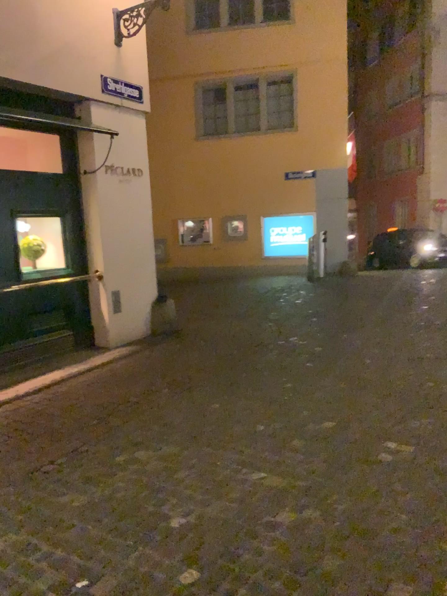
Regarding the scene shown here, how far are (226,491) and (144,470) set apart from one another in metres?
0.61

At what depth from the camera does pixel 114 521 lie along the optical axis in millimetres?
2609

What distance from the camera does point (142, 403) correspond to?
4.37 meters

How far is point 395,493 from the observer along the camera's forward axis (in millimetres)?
2703

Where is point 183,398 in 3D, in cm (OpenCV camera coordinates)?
(-34, 95, 443)

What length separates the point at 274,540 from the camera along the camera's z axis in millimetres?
2373

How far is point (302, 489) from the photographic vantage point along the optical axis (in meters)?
2.79

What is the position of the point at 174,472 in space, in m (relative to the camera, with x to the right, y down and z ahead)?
(-0.30, 1.12, 3.08)

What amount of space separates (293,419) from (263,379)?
1013 mm

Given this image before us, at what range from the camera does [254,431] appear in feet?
11.9

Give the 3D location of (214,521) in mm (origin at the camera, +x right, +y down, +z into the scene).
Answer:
(-43, 1177, 2547)

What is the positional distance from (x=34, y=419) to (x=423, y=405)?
10.3ft

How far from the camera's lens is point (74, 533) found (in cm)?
254

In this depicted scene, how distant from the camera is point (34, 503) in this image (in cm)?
287

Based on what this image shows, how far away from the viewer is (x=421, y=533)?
7.79 feet
